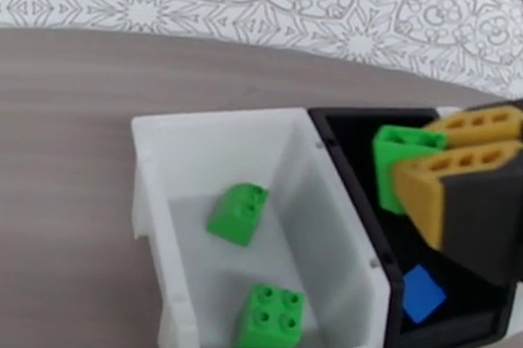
Question: Passing an item from the spot of the green lego at 235,217 to the spot of the blue brick at 423,297, which image direction does it move: right or left?
Answer: right

Question: Which of the green lego at 235,217 or the blue brick at 423,297 has the larger y coordinate if y increases upward in the image?
Answer: the green lego

Question: If the image were flipped so that left becomes right, which side of the blue brick at 423,297 would the green lego at 235,217 be on, left or right?
Answer: right

Question: If this picture were rotated 90 degrees clockwise, which of the green lego at 235,217 or the blue brick at 423,297 would be further left?
Answer: the blue brick

